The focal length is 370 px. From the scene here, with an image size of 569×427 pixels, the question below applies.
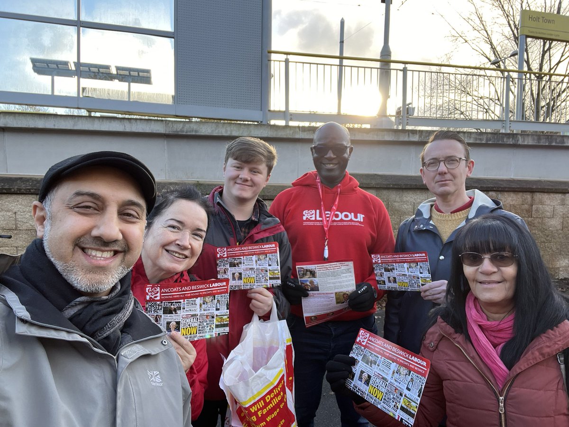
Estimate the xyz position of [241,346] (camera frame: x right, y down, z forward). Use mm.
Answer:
(-251, 776, 2193)

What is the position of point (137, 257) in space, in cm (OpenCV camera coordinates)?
(-59, 18, 149)

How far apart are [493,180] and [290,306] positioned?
6843 mm

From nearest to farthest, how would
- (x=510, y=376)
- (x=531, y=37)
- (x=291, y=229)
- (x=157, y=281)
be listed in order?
1. (x=510, y=376)
2. (x=157, y=281)
3. (x=291, y=229)
4. (x=531, y=37)

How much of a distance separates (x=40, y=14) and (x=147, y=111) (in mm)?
2429

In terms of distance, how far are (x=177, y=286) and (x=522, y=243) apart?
1.71 meters

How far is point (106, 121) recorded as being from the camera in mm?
6785

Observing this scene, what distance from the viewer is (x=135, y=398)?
124cm

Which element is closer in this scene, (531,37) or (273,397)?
(273,397)

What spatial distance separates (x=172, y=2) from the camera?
7395 millimetres

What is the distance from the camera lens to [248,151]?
2.62m

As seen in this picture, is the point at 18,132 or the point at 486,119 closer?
the point at 18,132

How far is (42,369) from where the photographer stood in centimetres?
106

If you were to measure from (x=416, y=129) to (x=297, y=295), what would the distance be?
657 cm

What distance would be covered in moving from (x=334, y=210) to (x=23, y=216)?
18.5 feet

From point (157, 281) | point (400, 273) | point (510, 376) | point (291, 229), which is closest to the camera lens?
point (510, 376)

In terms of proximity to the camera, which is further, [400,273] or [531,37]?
[531,37]

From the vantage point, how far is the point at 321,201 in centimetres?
300

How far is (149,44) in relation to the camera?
7332 millimetres

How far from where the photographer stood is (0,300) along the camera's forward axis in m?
1.11

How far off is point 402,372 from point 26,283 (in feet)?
5.43

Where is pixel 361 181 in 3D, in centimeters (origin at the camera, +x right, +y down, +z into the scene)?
(153, -65, 746)

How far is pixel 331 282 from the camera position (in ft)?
8.68
